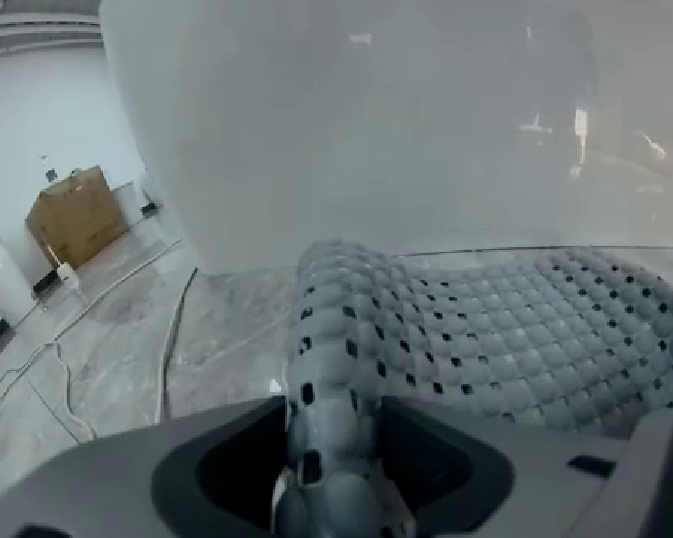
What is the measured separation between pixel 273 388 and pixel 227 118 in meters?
0.328

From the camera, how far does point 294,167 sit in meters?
0.282

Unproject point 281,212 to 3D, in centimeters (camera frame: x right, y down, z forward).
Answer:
(-8.0, -8.3, 32.0)

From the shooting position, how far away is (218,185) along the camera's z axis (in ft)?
1.014

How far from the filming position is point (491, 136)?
0.718ft

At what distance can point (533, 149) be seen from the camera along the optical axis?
0.698ft

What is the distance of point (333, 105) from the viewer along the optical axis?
23.4 cm

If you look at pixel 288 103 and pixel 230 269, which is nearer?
pixel 288 103

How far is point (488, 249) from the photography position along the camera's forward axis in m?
0.300

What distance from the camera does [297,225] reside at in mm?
328

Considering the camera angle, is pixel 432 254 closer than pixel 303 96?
No

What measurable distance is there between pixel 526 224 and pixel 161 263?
826 mm

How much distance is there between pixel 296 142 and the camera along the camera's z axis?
0.864 feet

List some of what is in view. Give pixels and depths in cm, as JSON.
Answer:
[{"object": "bathtub", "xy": [432, 87], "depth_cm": 20.4}]

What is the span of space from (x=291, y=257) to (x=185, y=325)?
0.195 meters

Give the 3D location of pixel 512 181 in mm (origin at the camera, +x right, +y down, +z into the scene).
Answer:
(227, -120, 241)

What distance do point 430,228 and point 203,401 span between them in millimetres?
347

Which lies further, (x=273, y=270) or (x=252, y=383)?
(x=273, y=270)
